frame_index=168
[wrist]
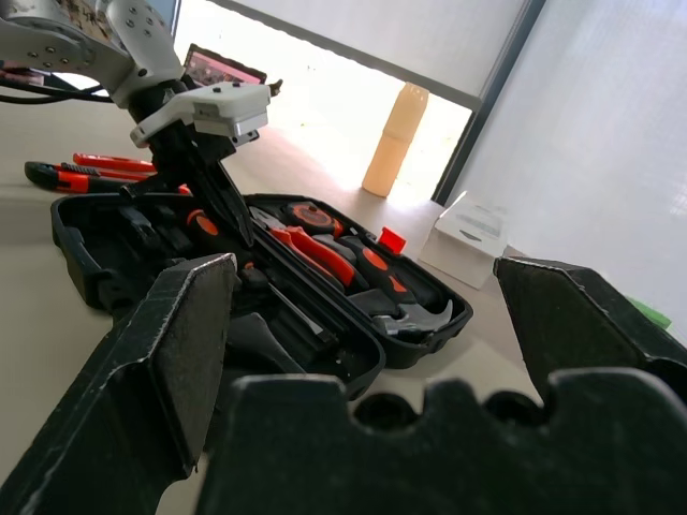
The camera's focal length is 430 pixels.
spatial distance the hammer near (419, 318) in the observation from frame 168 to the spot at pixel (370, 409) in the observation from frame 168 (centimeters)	30.4
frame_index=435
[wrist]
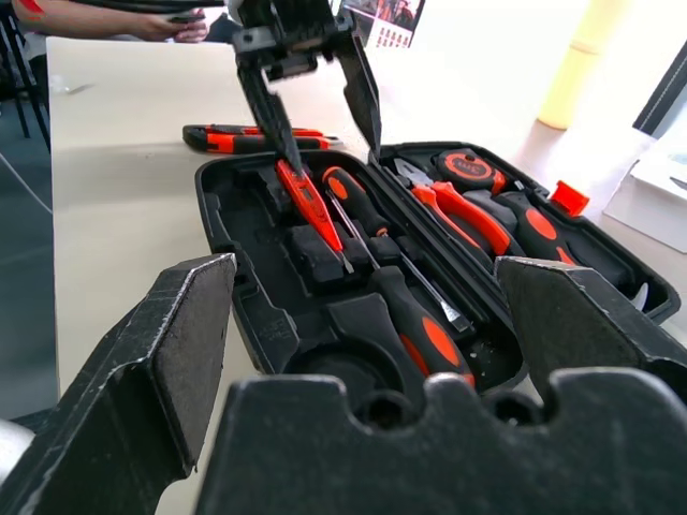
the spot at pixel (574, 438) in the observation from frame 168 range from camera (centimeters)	4.7
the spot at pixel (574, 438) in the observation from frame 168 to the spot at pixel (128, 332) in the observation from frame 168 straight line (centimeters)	6.0
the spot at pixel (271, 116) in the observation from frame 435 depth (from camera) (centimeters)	28.6
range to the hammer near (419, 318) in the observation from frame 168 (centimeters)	35.0
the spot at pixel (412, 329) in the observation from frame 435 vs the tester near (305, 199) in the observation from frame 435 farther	tester near (305, 199) in the observation from frame 435
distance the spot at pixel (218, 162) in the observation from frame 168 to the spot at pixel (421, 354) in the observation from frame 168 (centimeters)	21.2
